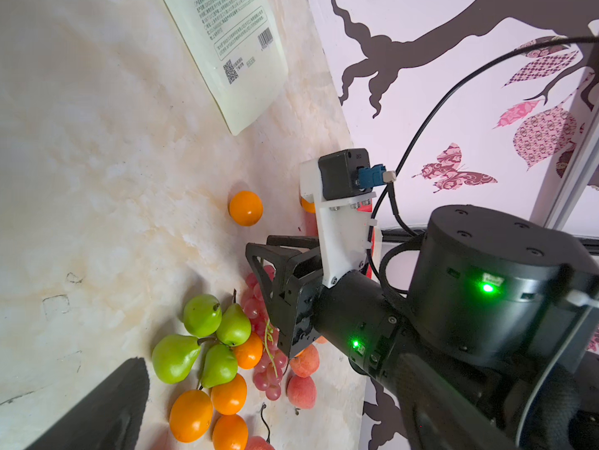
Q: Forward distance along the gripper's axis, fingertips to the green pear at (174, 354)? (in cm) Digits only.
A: 7
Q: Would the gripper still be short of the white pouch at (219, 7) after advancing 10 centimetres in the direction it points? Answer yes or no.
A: Yes
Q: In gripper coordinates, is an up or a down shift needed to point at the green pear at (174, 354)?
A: down
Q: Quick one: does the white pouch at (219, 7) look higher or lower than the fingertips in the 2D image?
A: Higher
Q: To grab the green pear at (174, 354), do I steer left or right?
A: left
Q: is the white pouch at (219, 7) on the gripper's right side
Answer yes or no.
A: No
